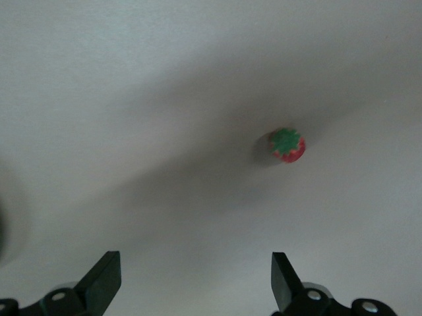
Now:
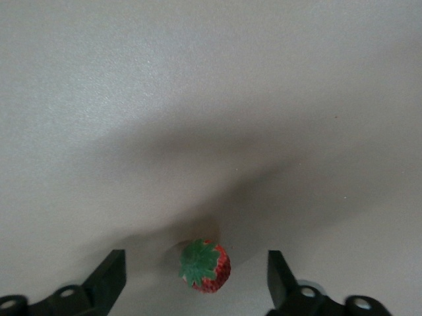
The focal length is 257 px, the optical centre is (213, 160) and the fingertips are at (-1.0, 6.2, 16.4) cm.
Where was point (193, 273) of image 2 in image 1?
[284, 147]
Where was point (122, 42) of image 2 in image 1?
out of view
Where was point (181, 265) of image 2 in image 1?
[274, 143]
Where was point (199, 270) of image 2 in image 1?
[288, 145]
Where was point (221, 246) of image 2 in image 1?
[299, 132]
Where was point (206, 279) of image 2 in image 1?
[293, 150]
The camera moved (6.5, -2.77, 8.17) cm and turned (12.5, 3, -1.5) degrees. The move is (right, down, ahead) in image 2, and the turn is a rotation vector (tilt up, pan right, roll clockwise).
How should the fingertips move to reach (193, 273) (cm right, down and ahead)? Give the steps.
In image 1: (284, 147)
Lens distortion: small
Corrected for the turn = (284, 147) rotated by (-12.5, -3, 1.5) degrees = (270, 205)
Shift in x = 270 - 193 = 77 px
Pixels from centre = 270 - 213 = 57 px
Depth = (focal length · move right - pixels from centre · move ahead) / shift = (257 · 6.5 - 57 · 8.17) / 77 = (1670.5 - 465.69) / 77 = 1204.81 / 77 = 15.6 cm
Right of the camera = (x - centre x) · depth / focal length = (193 - 213) · 15.6 / 257 = -1.2 cm
Down from the camera = (y - centre y) · depth / focal length = (273 - 160) · 15.6 / 257 = 6.9 cm
From the fingertips = (right, down, depth) - fingertips = (-1.2, 6.9, 15.6) - (-1.0, 6.2, 16.4) = (-0.2, 0.7, -0.8) cm
Would the fingertips close on that exact spot? yes
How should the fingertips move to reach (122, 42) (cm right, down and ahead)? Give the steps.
In image 1: out of view, so can't triangulate
Depth ≈ 14.7 cm
Right of the camera ≈ -5.2 cm
Down from the camera ≈ -6.9 cm
From the fingertips = (right, down, depth) - fingertips = (-5.2, -6.9, 14.7) - (-1.0, 6.2, 16.4) = (-4.2, -13.1, -1.7) cm
Would the fingertips close on that exact spot? no
